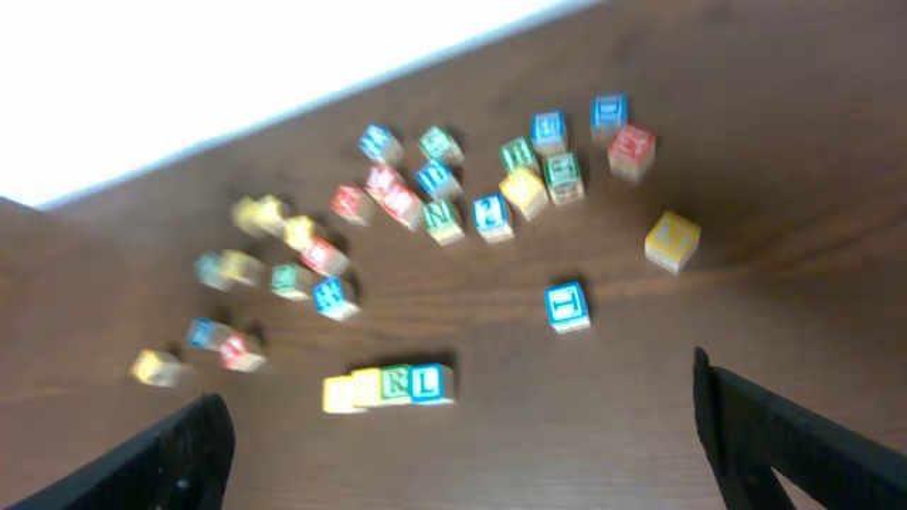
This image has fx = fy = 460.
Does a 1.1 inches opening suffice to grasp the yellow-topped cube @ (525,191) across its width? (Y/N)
N
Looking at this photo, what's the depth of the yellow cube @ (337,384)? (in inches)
17.0 inches
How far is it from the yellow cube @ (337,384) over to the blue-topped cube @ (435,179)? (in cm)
22.2 centimetres
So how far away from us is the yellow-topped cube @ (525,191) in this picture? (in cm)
42.5 centimetres
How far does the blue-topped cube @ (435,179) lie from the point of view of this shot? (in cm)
47.1 centimetres
